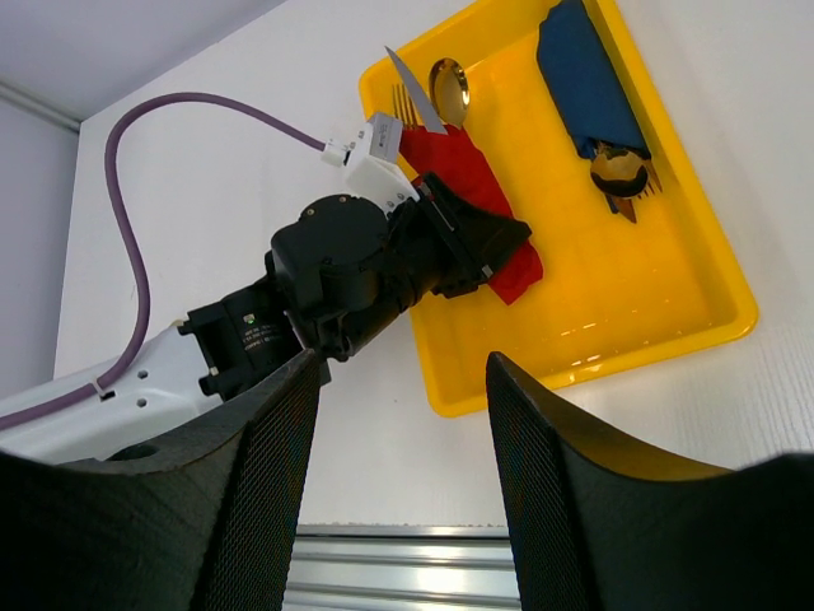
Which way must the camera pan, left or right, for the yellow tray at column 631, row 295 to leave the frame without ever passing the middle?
Left

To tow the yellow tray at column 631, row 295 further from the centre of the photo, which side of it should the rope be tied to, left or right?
Right

